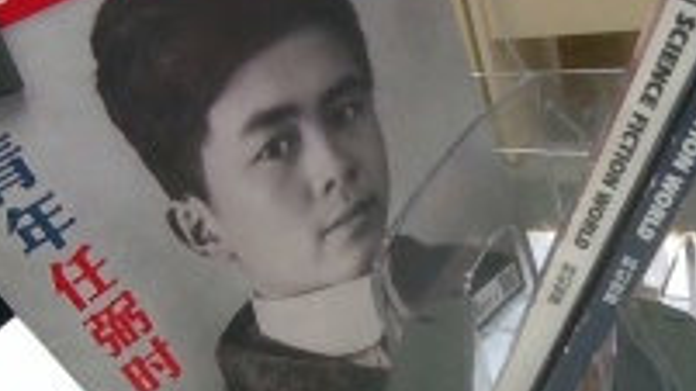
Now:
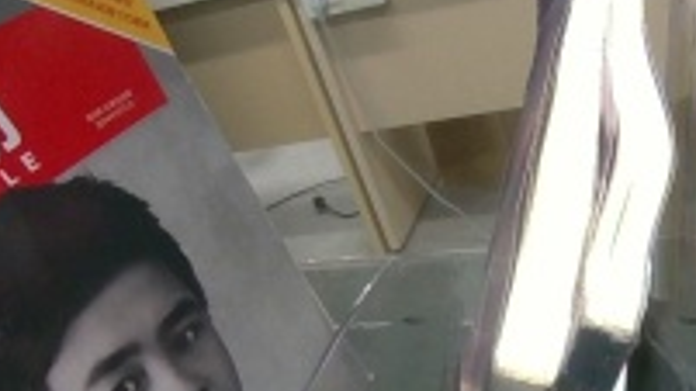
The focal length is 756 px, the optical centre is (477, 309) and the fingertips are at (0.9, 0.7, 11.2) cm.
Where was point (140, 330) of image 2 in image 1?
[303, 93]
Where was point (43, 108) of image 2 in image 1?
out of view
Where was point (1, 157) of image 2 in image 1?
out of view
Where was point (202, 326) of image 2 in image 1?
[363, 107]
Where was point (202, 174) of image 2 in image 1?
out of view
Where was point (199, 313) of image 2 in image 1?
[363, 93]
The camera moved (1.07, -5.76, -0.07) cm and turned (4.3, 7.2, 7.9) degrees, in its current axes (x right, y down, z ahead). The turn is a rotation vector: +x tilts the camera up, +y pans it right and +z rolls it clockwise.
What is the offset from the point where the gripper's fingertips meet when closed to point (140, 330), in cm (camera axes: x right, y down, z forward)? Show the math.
Same point in image 1: (303, 93)
Lens distortion: small
Without the rotation = (303, 93) rotated by (-4.3, -7.2, -7.9) degrees = (178, 179)
Disparity in y = 179 - 330 = -151 px
Pixels from centre = 179 - 309 = -130 px
Depth = (focal length * move down - pixels from centre * move ahead) / disparity = (756 * (-5.76) - (-130) * (-0.07)) / (-151) = (-4354.56 - 9.1) / (-151) = -4363.66 / (-151) = 28.9 cm
Right of the camera = (x - centre x) * depth / focal length = (140 - 477) * 28.9 / 756 = -12.9 cm
Down from the camera = (y - centre y) * depth / focal length = (330 - 309) * 28.9 / 756 = 0.8 cm
Offset = (right, down, depth) - fingertips = (-12.9, 0.8, 28.9) - (0.9, 0.7, 11.2) = (-13.8, 0.1, 17.7) cm
Would closing now pinch that exact spot? no
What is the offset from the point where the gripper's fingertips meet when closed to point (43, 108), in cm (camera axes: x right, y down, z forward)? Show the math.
Same point in image 1: out of view, so can't triangulate
Depth ~ 26.0 cm
Right of the camera ~ -15.1 cm
Down from the camera ~ -7.0 cm
Offset = (right, down, depth) - fingertips = (-15.1, -7.0, 26.0) - (0.9, 0.7, 11.2) = (-16.0, -7.7, 14.8) cm
Would closing now pinch that exact spot? no
